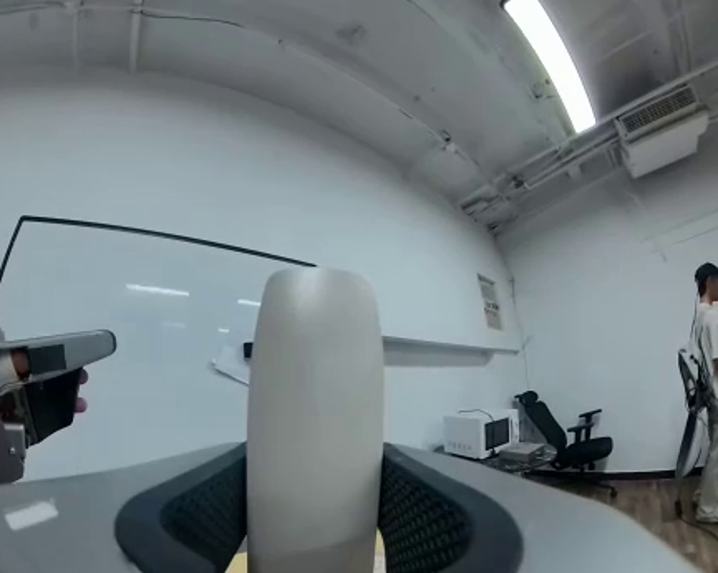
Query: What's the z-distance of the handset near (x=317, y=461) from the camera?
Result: 7 centimetres
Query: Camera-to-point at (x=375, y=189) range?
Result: 192 centimetres
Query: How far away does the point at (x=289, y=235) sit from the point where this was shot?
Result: 125 centimetres
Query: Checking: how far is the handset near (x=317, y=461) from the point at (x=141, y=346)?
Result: 85 centimetres
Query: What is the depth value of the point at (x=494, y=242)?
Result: 319 centimetres
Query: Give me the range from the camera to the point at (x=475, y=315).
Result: 218 centimetres
